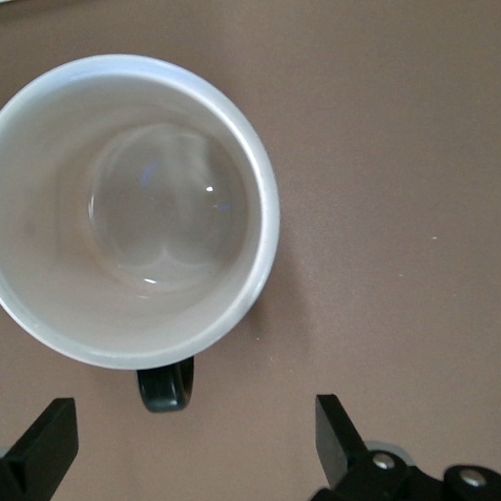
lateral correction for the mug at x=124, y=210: Left.
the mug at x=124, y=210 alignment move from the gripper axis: Left by 4.0 cm / up by 7.6 cm.
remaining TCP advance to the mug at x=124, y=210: 5.4 cm.
